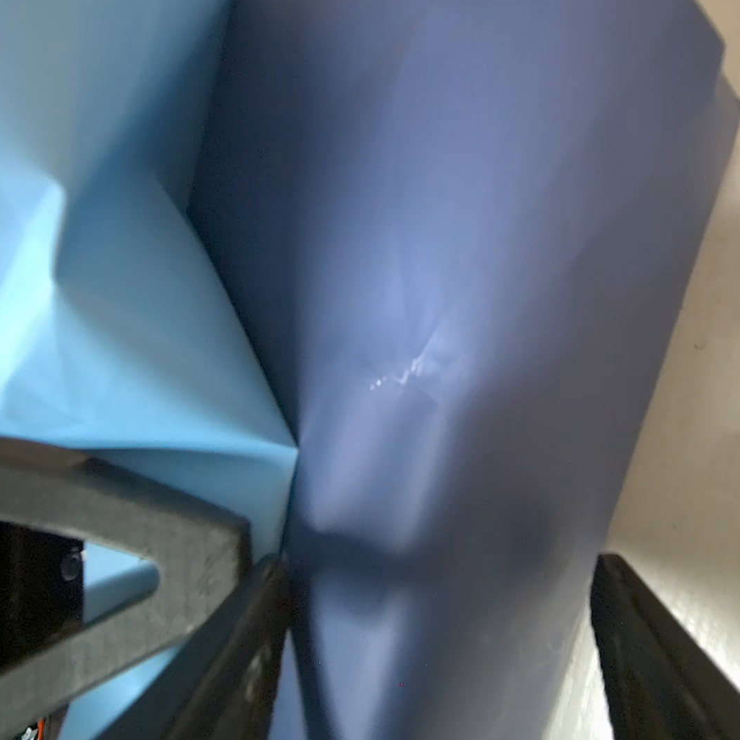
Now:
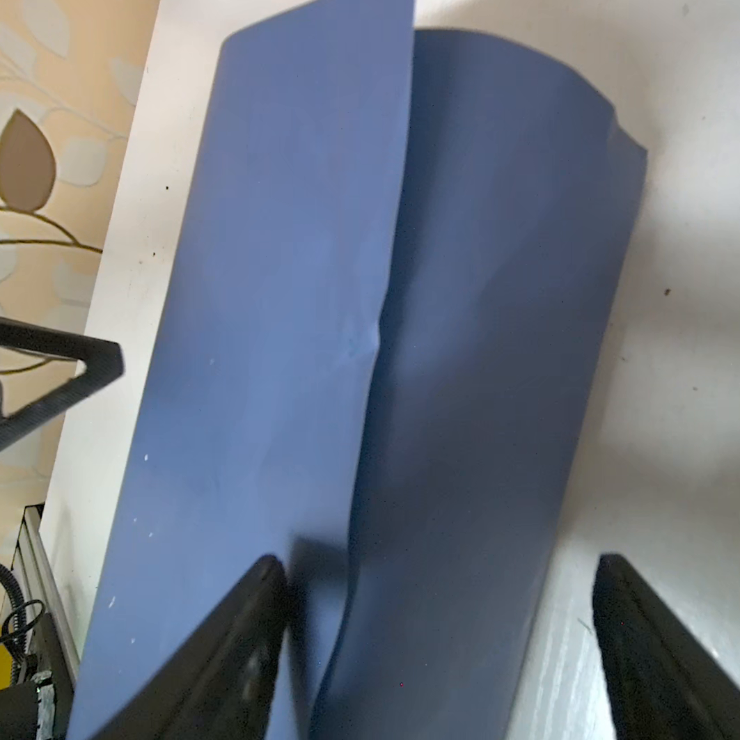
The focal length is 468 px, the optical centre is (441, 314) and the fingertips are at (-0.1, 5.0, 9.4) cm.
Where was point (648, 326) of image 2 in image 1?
[729, 311]
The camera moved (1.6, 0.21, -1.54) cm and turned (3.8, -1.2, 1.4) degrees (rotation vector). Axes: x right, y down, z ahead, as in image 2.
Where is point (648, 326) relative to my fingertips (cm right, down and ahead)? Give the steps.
Match in image 1: (729, 311)
Lens distortion: small
With the camera's turn undone = (729, 311) rotated by (-3.8, 1.2, -1.4) degrees = (743, 335)
Shift in x = 743 - 648 = 95 px
Pixels from centre = 743 - 441 = 302 px
Depth = (focal length * move right - pixels from centre * move ahead) / shift = (468 * 1.6 - 302 * (-1.54)) / 95 = (748.8 - (-465.08)) / 95 = 1213.88 / 95 = 12.8 cm
Right of the camera = (x - centre x) * depth / focal length = (648 - 441) * 12.8 / 468 = 5.7 cm
Down from the camera = (y - centre y) * depth / focal length = (326 - 314) * 12.8 / 468 = 0.3 cm
From the fingertips = (right, down, depth) - fingertips = (5.7, 0.3, 12.8) - (-0.1, 5.0, 9.4) = (5.8, -4.7, 3.4) cm
Would closing now pinch that exact spot? no
